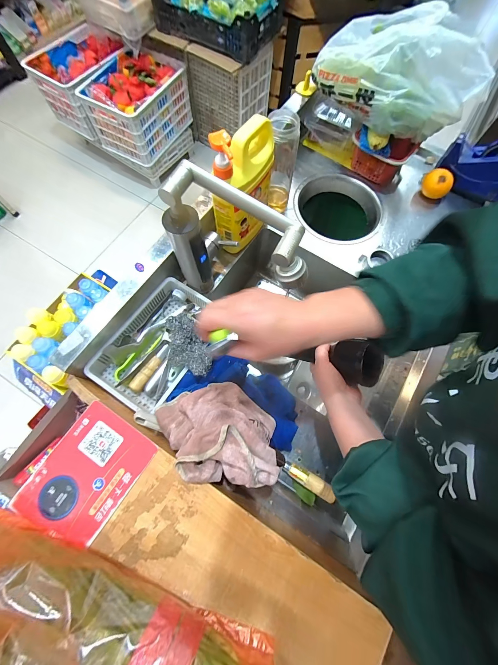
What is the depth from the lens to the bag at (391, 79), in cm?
56.9
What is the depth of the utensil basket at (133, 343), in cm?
50.8
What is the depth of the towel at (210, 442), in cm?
39.5
